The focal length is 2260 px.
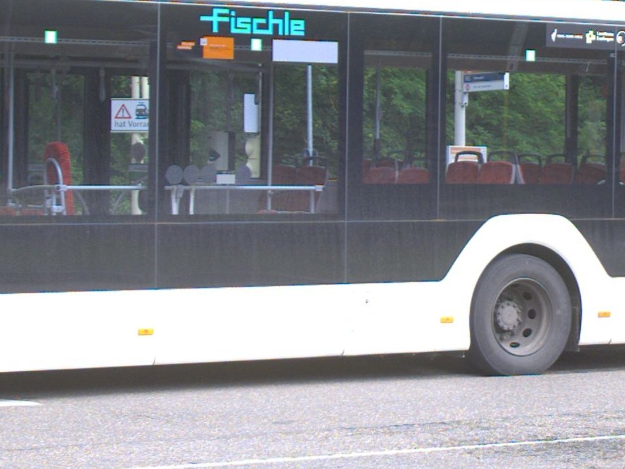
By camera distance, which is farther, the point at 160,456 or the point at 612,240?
the point at 612,240

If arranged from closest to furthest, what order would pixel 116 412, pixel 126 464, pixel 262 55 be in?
pixel 126 464 → pixel 116 412 → pixel 262 55

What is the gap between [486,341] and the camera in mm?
16893

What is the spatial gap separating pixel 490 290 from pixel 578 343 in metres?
0.98

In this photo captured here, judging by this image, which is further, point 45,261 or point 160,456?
point 45,261

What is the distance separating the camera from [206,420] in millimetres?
14274

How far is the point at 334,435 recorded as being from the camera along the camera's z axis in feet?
43.9

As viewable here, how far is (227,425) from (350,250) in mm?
2612

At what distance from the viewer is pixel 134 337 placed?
50.3ft

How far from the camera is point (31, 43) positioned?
49.5ft

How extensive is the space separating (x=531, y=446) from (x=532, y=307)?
4506 millimetres

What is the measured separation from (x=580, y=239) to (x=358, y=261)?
2032 millimetres

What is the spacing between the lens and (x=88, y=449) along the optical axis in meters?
12.7

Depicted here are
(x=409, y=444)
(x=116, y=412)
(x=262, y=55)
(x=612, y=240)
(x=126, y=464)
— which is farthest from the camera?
(x=612, y=240)

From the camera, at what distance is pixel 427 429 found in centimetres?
1385

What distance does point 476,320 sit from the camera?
16.6 m

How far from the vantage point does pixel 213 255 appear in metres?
15.5

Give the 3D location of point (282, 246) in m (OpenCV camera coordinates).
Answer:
(-0.21, 0.09, 15.89)

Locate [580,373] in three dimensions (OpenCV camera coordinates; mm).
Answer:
(2110, 1090, 17812)

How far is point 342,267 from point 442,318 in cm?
99

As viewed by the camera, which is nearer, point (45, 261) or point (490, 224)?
point (45, 261)

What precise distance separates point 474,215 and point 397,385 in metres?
1.37

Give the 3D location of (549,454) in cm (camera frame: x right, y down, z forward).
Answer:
(132, 121, 1258)
